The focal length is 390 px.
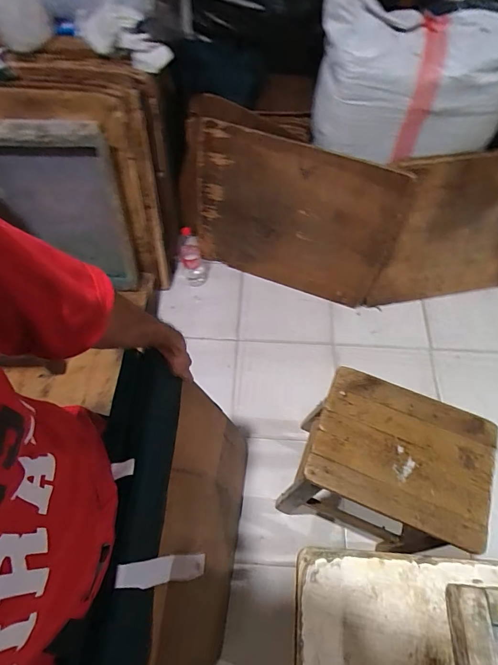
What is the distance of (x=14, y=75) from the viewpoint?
116.1 centimetres

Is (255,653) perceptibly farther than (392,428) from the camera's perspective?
Yes

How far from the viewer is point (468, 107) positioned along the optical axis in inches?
45.70

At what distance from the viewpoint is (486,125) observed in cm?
120.0

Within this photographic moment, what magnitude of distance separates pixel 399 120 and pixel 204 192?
2.533 feet

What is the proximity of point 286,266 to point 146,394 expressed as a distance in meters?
1.126

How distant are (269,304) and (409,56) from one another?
3.207 ft

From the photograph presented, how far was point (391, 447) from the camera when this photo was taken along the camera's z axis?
873 millimetres

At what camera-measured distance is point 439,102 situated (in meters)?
1.155

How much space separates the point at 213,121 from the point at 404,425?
47.88 inches

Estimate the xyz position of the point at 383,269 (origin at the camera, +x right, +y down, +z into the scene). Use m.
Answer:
(0.566, -0.264, 1.620)

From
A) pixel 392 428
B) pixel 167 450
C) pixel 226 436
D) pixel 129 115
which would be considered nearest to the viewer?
pixel 167 450

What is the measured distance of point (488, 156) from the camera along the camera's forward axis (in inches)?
50.84

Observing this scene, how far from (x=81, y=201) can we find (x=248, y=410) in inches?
37.74

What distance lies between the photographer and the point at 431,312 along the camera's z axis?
5.570ft

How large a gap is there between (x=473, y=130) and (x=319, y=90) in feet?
1.635

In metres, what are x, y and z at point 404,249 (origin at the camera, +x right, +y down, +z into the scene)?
(0.636, -0.338, 1.579)

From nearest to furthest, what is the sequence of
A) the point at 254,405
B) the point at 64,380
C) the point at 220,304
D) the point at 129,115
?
1. the point at 129,115
2. the point at 64,380
3. the point at 254,405
4. the point at 220,304

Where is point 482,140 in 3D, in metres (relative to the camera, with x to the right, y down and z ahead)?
(0.755, -0.620, 1.245)

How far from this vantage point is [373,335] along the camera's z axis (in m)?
1.667

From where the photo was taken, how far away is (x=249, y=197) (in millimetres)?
1538

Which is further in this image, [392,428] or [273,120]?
[273,120]

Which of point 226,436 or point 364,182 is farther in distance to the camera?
point 364,182
